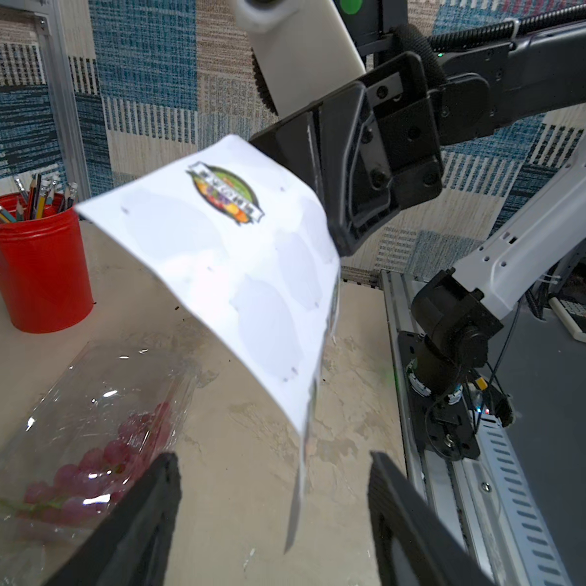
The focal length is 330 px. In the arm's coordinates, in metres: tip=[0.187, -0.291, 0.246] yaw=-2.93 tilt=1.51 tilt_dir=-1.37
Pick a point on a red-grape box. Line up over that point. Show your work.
Red-grape box: pixel (96, 436)
Where the gripper would land: (275, 469)
Error right in the image ≈ -0.168 m
Error up in the image ≈ 0.163 m
Image right, in the arm's axes = (cos(yaw), sin(yaw)) = (cos(-2.93), sin(-2.93)) = (-0.978, -0.210)
Image up, in the arm's axes = (-sin(yaw), cos(yaw)) = (0.210, -0.978)
Move = error right × image right + error up × image up = -0.168 × (-0.978, -0.210) + 0.163 × (0.210, -0.978) = (0.199, -0.124) m
Goal = tip + move = (0.187, -0.291) + (0.199, -0.124) = (0.386, -0.415) m
Length of the move = √(0.199² + (-0.124)²) = 0.234 m
Lined up to begin with (within 0.02 m)? 0.234 ≥ 0.02, so no
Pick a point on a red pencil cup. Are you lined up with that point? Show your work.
Red pencil cup: pixel (35, 263)
Where the gripper would land: (275, 469)
Error right in the image ≈ -0.286 m
Error up in the image ≈ 0.306 m
Image right, in the arm's axes = (cos(yaw), sin(yaw)) = (cos(-2.93), sin(-2.93)) = (-0.978, -0.210)
Image up, in the arm's axes = (-sin(yaw), cos(yaw)) = (0.210, -0.978)
Move = error right × image right + error up × image up = -0.286 × (-0.978, -0.210) + 0.306 × (0.210, -0.978) = (0.344, -0.239) m
Goal = tip + move = (0.187, -0.291) + (0.344, -0.239) = (0.531, -0.530) m
Length of the move = √(0.344² + (-0.239)²) = 0.419 m
Lined up (within 0.02 m)? 0.419 ≥ 0.02, so no
